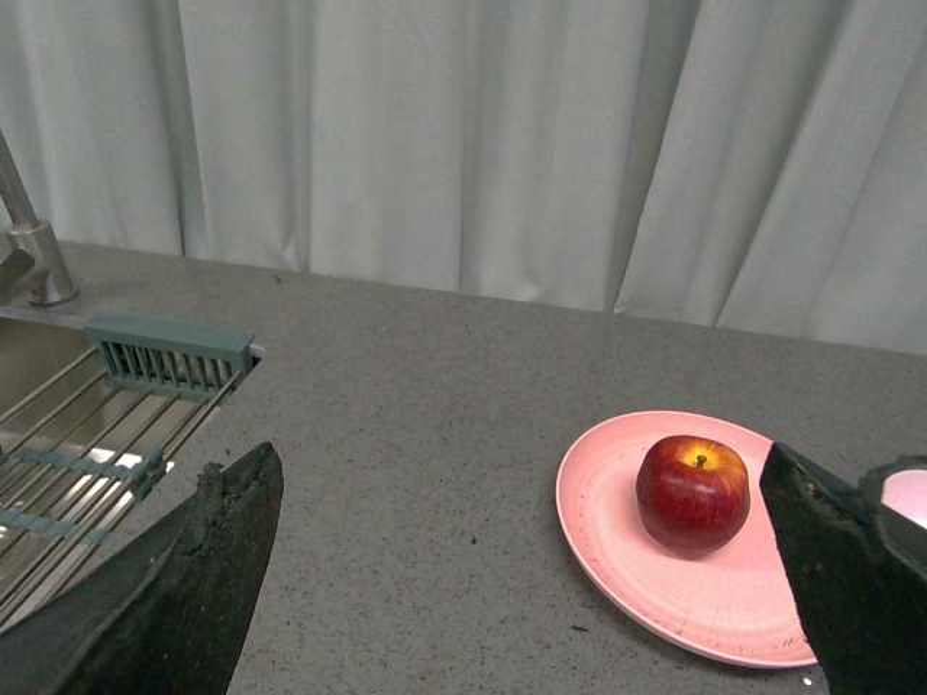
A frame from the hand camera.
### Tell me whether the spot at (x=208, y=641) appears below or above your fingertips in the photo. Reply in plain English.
In the photo, the spot at (x=208, y=641) is below the fingertips.

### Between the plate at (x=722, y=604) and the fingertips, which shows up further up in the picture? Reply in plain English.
The fingertips are further up in the picture.

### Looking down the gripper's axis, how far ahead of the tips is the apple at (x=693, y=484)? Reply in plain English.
Along the tool axis, the apple at (x=693, y=484) sits beyond the tool tip by 21.4 cm.

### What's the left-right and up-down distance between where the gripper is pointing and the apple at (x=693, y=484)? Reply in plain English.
Lining the jaws up with the apple at (x=693, y=484) requires a translation of 14.5 cm to the right and 20.2 cm down.

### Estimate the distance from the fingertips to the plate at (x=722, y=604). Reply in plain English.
The distance separating the plate at (x=722, y=604) from the fingertips is 36.8 cm.

